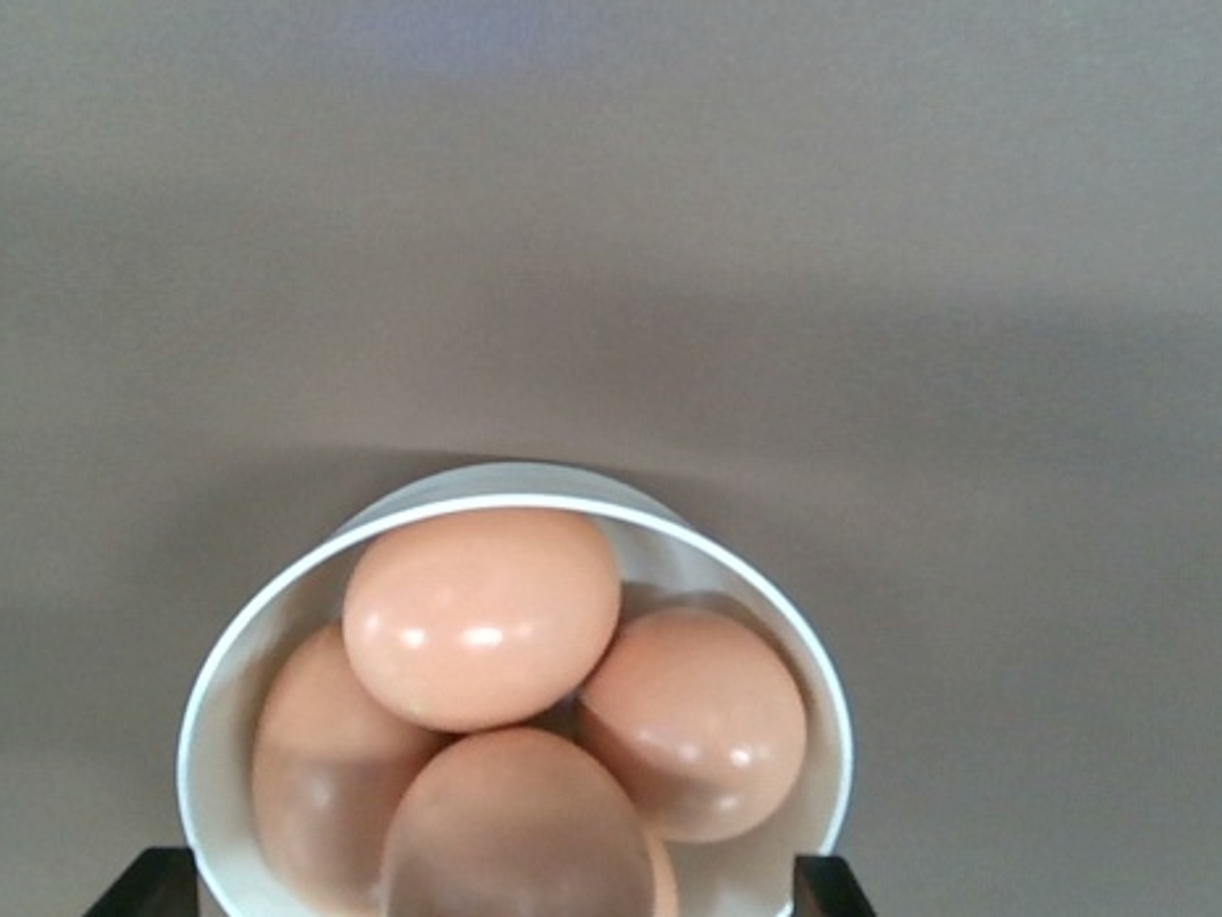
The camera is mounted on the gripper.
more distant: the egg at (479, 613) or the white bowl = white bowl
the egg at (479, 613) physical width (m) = 0.047
